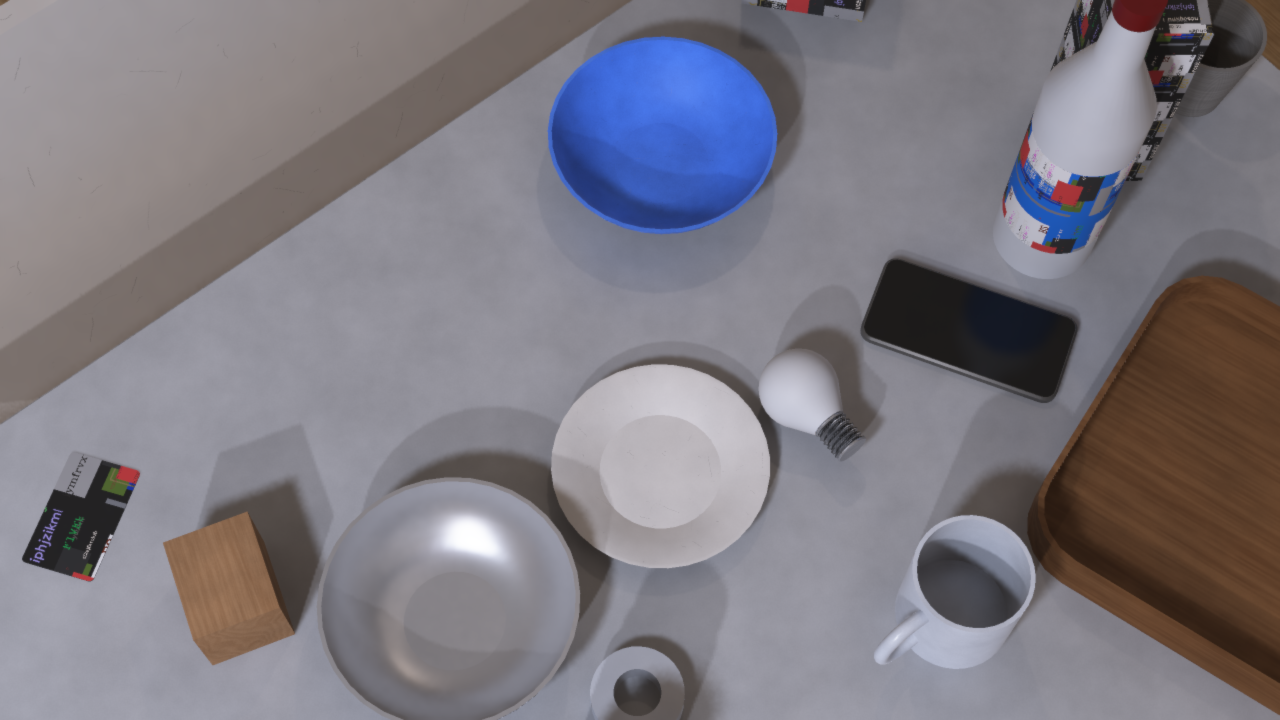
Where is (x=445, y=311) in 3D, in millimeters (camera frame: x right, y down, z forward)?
(-144, -36, 1358)

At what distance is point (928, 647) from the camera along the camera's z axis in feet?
4.015

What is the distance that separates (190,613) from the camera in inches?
47.09

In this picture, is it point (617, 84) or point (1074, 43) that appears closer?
point (1074, 43)

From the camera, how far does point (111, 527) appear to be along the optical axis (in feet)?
4.215

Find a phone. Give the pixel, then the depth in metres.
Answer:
(969, 330), 1.344 metres

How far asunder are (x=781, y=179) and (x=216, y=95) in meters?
0.441

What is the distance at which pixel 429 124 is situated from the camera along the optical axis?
1.661 meters

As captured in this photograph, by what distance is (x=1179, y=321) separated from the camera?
135.4 centimetres

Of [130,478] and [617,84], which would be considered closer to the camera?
[130,478]

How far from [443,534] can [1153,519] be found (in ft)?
1.635

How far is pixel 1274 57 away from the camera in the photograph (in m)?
2.483

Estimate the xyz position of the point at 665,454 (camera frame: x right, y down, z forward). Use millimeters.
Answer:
(18, 67, 1306)

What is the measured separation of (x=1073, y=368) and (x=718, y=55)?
0.356 meters

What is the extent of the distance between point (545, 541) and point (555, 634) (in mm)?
64

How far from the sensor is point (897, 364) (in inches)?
52.81

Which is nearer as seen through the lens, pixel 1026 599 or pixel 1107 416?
pixel 1026 599

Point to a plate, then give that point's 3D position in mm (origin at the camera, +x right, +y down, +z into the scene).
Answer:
(660,466), at (15, 76, 1302)

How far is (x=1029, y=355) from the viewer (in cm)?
133.6
